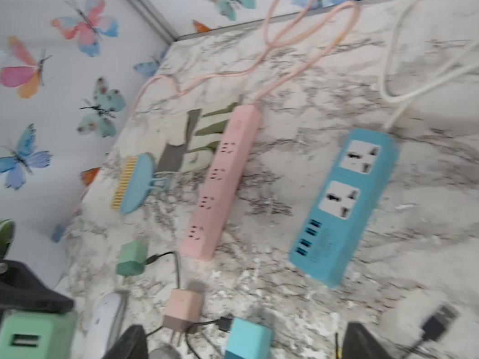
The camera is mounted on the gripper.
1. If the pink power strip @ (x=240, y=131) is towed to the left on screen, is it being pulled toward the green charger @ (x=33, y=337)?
yes
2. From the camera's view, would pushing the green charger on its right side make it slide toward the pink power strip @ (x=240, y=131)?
no
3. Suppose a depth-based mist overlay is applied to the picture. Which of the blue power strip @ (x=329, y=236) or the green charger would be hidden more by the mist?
the blue power strip
